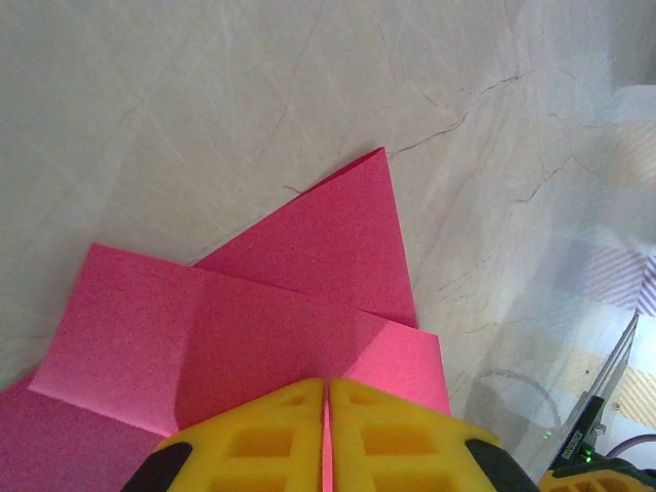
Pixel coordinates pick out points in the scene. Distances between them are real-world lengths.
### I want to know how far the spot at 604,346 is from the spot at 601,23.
13.4 in

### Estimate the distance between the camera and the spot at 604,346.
15.9 in

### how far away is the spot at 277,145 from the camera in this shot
2.8 in

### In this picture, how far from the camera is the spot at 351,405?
3.0 in

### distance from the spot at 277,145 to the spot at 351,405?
2.0 in

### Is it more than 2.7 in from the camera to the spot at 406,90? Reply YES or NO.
YES

